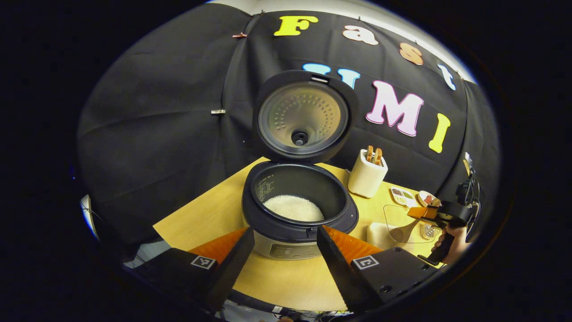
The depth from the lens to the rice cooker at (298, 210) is 352 millimeters.
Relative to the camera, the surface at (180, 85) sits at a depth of 473 millimeters.
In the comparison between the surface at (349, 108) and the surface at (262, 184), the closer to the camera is the surface at (349, 108).
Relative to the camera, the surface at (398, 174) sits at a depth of 656 millimeters.
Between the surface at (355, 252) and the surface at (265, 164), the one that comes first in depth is the surface at (355, 252).
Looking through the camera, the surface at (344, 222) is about 223 millimeters away.
